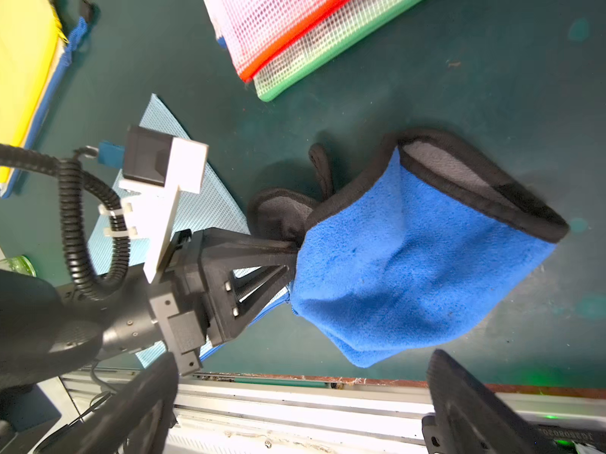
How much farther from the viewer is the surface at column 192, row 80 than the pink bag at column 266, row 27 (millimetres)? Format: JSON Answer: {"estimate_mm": 53}
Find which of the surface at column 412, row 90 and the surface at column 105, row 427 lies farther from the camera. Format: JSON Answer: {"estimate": "surface at column 412, row 90"}
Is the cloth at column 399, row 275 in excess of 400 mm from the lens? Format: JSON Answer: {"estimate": false}
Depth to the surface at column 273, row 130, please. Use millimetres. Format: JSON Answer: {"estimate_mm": 226}
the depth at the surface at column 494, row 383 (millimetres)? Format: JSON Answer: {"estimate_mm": 212}
